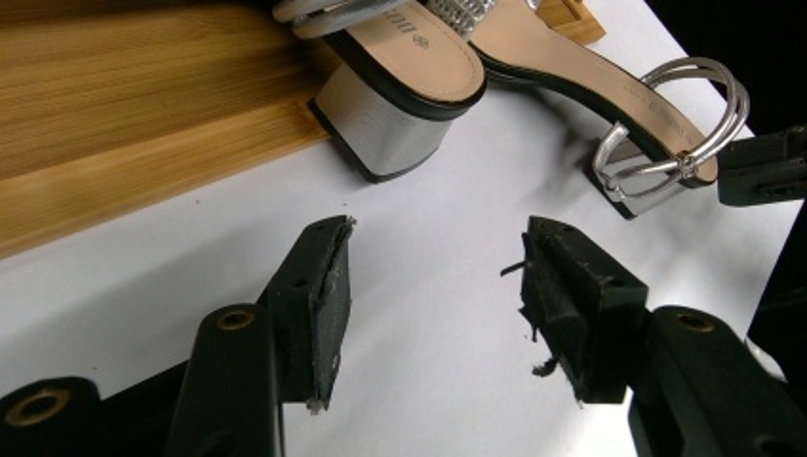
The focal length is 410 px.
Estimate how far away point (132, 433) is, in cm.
5.7
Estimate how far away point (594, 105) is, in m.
0.25
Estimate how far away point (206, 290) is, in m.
0.15
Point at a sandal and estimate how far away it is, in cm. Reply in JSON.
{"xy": [404, 86], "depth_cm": 14.7}
